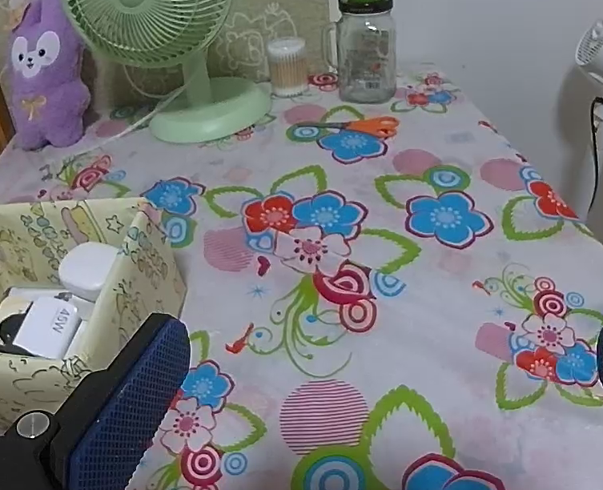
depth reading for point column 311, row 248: 43 cm
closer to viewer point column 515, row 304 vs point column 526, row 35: point column 515, row 304
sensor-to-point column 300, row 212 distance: 47 cm
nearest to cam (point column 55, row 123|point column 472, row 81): point column 55, row 123
